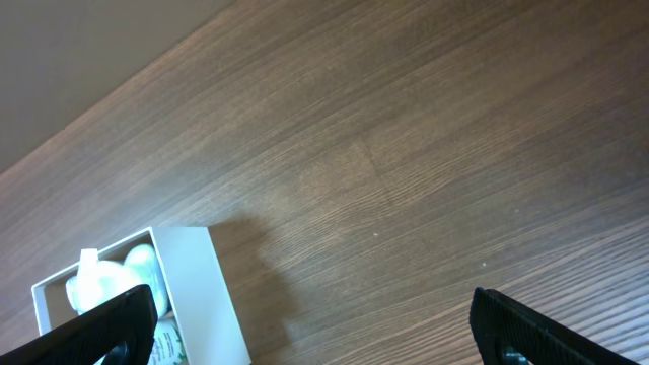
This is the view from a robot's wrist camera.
> State the distance between the gripper fingertips and the box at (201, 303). Use mm.
327 millimetres
